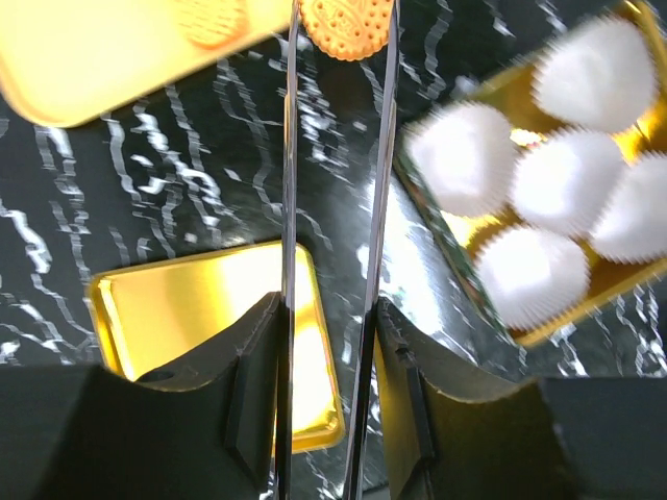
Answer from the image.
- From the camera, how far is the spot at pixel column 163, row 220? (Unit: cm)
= 31.3
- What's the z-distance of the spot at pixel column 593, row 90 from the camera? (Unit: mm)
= 268
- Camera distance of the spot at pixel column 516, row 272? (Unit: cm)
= 29.0
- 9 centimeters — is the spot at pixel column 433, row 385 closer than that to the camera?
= Yes
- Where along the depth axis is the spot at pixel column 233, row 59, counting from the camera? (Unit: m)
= 0.294
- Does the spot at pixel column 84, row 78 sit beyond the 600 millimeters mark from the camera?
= No
